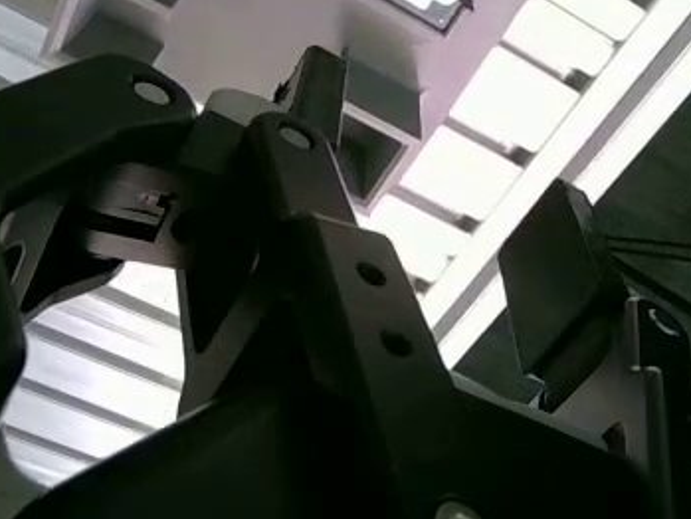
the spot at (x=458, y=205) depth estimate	34.1cm
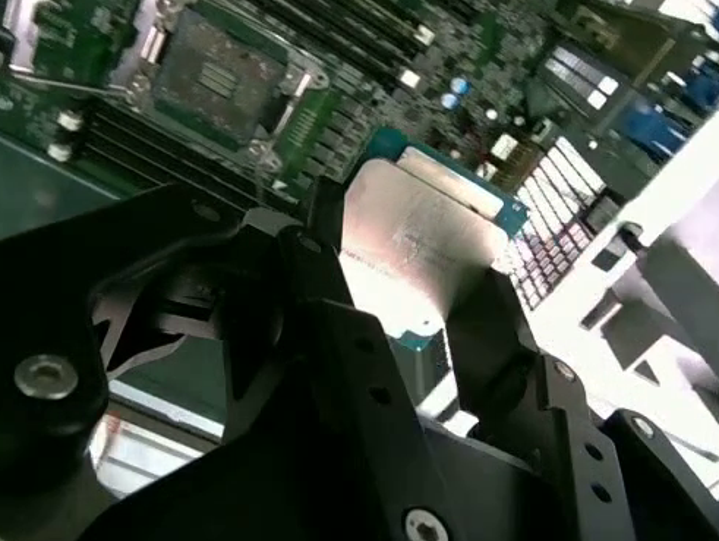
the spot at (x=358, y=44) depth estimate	30.7cm
